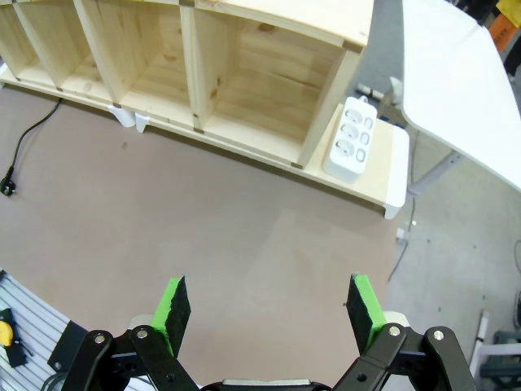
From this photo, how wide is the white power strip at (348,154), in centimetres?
7.0 cm
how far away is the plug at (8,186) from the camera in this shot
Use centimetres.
48.0 cm
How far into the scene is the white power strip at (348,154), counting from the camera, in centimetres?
50.9 cm
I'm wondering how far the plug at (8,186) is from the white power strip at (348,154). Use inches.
28.2 in
